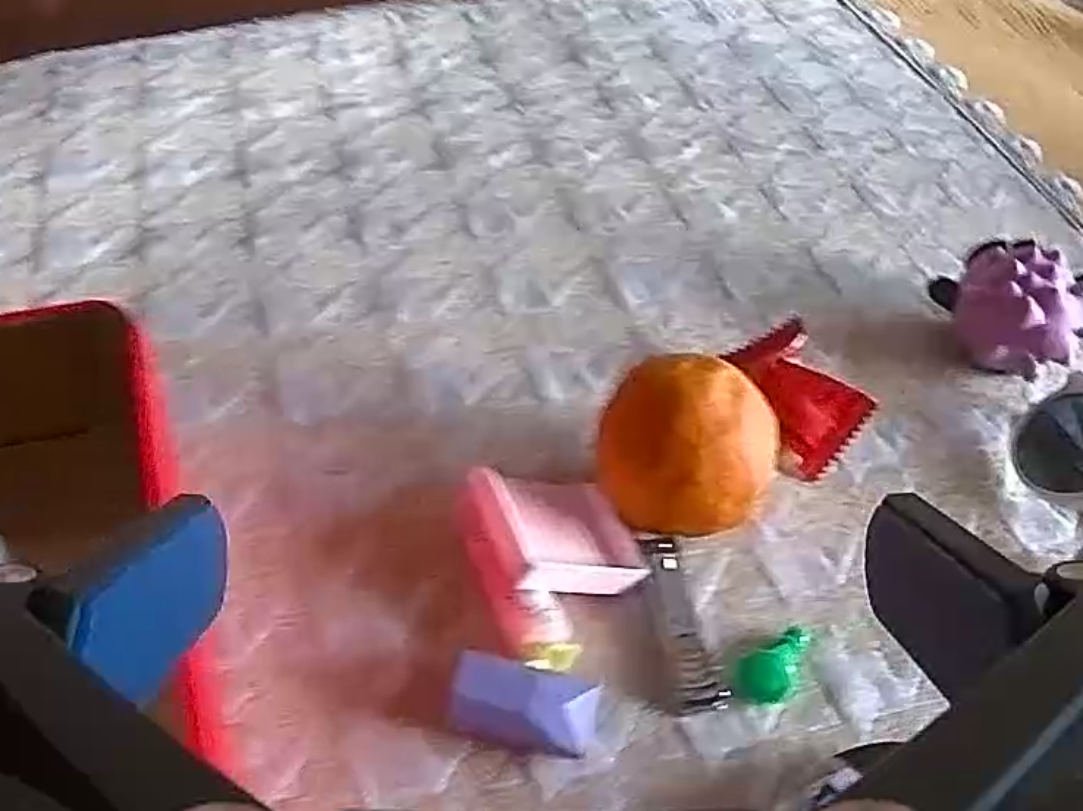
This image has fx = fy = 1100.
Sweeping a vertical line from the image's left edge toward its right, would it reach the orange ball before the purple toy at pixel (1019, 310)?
yes

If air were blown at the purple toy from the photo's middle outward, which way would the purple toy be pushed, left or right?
right

